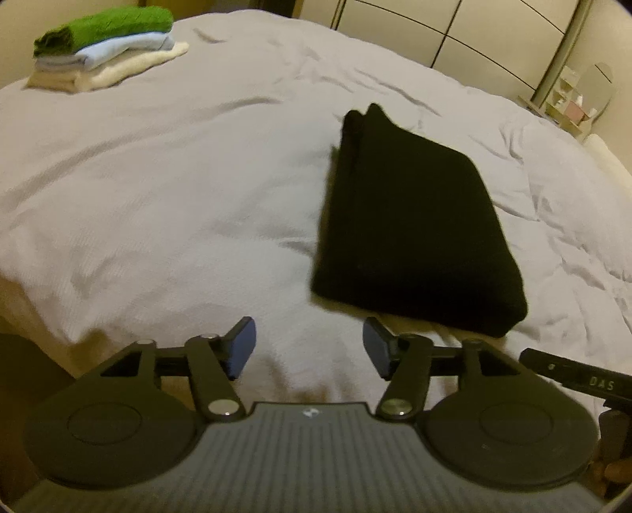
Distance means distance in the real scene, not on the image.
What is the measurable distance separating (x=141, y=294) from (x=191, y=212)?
0.08 metres

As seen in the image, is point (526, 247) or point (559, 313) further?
point (526, 247)

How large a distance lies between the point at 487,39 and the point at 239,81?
6.826 ft

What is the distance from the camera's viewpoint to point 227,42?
55.6 centimetres

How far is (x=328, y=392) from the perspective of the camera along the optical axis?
0.597ft

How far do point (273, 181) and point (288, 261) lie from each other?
93 mm

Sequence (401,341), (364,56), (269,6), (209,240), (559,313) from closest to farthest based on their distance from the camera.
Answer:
(401,341) → (209,240) → (559,313) → (364,56) → (269,6)

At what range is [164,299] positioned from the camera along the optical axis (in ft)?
0.60

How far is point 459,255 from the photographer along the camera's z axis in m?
0.22

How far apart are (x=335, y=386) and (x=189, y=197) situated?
0.20 meters

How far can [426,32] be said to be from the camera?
5.016ft

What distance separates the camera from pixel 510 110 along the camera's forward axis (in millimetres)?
870

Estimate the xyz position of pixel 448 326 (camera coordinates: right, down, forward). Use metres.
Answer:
(0.117, 0.063, 0.228)

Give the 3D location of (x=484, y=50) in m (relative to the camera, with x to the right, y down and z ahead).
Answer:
(1.244, -1.467, 1.468)

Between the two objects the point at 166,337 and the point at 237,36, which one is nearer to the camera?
the point at 166,337

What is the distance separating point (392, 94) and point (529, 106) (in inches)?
66.01

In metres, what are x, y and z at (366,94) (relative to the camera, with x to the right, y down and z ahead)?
(0.117, -0.341, 0.561)

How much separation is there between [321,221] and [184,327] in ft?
0.48

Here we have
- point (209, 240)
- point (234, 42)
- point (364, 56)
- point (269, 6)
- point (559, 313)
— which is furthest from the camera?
point (269, 6)

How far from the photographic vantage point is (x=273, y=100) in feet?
1.35

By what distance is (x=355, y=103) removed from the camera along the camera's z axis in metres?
0.52

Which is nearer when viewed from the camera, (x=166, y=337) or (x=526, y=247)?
(x=166, y=337)

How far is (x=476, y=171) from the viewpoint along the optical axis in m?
0.31
